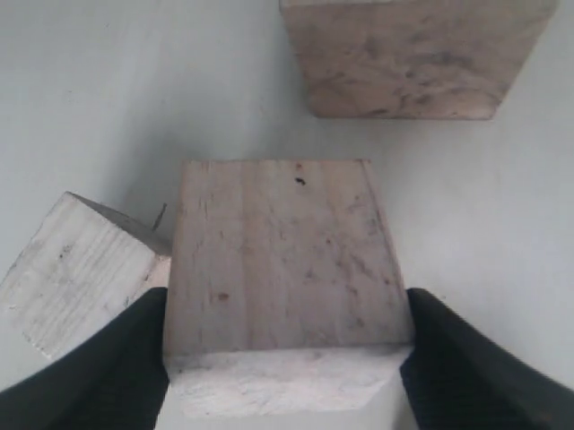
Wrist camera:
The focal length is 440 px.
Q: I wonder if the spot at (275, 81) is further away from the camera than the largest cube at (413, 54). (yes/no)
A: Yes
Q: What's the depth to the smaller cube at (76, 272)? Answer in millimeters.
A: 161 mm
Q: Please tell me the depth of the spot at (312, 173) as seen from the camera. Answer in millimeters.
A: 127 mm
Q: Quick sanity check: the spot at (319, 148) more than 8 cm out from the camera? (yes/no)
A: Yes
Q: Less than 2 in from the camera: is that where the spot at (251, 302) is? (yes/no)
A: No
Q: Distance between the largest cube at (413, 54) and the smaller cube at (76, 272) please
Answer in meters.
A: 0.141 m
